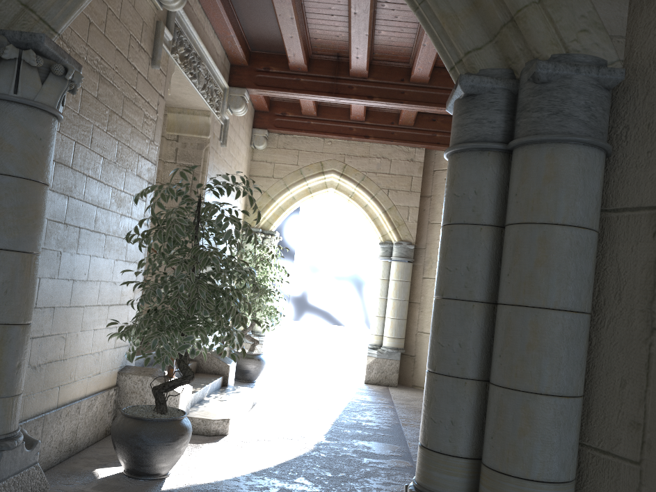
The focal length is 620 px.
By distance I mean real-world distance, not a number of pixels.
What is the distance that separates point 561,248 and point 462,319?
0.36 m

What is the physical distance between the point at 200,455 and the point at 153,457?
2.06 ft

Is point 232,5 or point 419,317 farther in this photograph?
point 419,317

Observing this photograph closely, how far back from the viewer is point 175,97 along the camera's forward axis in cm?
526

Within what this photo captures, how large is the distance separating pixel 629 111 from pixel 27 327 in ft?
6.49

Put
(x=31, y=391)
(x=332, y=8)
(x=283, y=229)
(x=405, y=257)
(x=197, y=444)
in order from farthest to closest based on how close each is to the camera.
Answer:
(x=283, y=229), (x=405, y=257), (x=332, y=8), (x=197, y=444), (x=31, y=391)

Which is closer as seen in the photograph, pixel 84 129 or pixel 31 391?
pixel 31 391

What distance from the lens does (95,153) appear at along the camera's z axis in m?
3.31

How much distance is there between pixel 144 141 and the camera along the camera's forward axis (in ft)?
13.1

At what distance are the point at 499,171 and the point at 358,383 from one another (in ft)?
19.0

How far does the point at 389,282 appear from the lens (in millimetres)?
7636

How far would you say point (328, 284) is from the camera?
9388 millimetres

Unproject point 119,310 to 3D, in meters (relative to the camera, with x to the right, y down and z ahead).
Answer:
(-1.30, 0.40, 3.85)

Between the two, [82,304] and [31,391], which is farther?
[82,304]

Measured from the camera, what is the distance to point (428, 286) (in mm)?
7552

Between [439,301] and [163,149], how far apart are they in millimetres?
4225

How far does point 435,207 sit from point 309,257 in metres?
2.51

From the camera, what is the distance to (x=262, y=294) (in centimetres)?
632

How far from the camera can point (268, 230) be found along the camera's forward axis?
7735 millimetres

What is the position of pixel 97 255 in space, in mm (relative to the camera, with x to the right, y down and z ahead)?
(-1284, 51, 3446)

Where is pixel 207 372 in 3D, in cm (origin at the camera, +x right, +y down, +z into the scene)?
(-107, 113, 547)

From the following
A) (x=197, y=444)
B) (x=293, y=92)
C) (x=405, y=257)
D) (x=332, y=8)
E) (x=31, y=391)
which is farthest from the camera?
(x=405, y=257)

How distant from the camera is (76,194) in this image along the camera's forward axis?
124 inches
